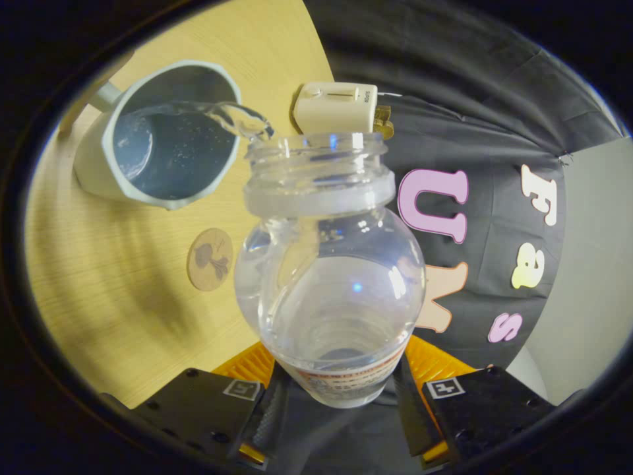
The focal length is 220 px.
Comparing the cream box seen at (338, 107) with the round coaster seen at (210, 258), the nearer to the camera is the round coaster.
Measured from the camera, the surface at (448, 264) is 77.2cm away.
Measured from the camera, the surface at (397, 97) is 83.3cm away.
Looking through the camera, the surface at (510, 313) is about 69.5cm away.
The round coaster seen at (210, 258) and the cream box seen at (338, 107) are 36.8cm apart.
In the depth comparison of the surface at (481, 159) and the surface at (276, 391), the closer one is the surface at (276, 391).
